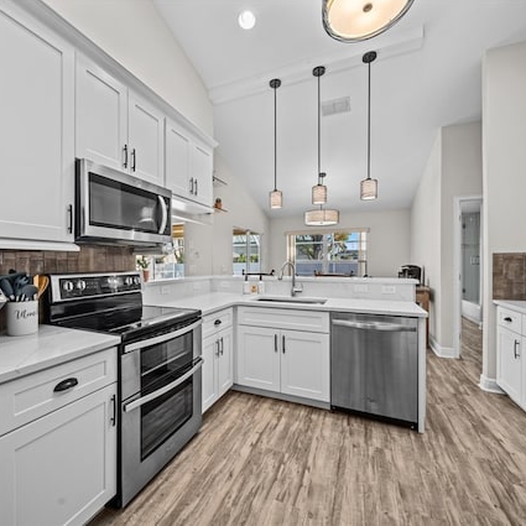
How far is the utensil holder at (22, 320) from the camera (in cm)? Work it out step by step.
Edge pixels: (22, 301), (22, 336)
True size ≈ 17.1 cm
Size in the image = 336 - 301 = 35 px
Focal length ≈ 300 px
Depth = focal length * true size / size in the image = 300 * 17.1 / 35 = 146.6 cm
